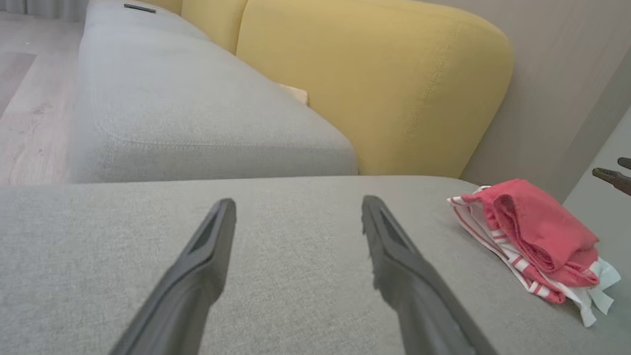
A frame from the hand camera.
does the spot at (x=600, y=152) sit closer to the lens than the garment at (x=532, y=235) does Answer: No.
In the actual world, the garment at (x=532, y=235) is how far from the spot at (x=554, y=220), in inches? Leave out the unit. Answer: 1.8
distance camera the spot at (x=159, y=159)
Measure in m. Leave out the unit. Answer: 0.495
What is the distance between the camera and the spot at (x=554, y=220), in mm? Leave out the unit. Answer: 381
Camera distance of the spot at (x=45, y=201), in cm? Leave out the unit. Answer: 26.3
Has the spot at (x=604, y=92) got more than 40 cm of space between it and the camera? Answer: Yes.
